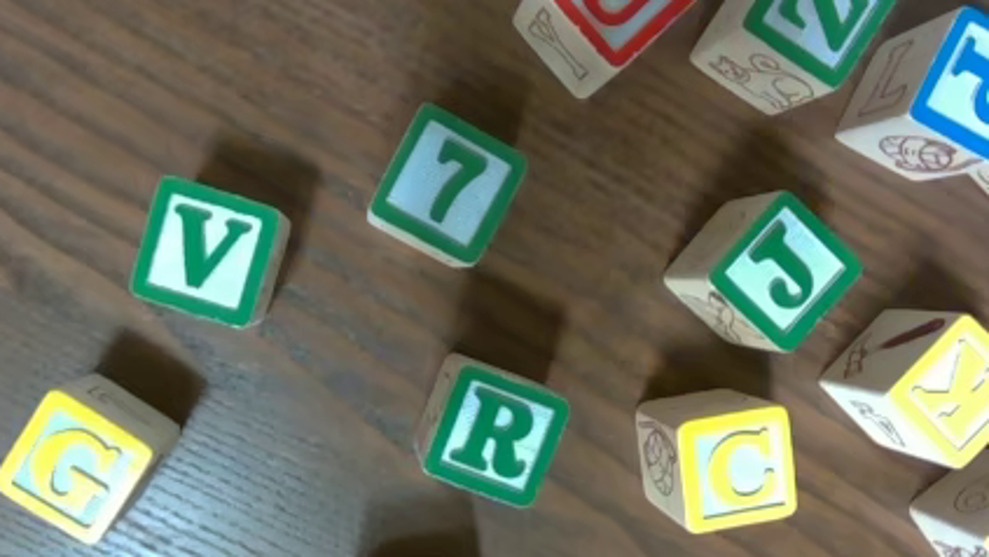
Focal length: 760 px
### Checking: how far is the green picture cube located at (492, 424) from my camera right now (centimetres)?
19.0 cm

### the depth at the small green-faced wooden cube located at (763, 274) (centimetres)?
18.8 cm

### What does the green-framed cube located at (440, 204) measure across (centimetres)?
2.9 cm

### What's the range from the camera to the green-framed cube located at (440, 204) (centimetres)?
18.3 cm

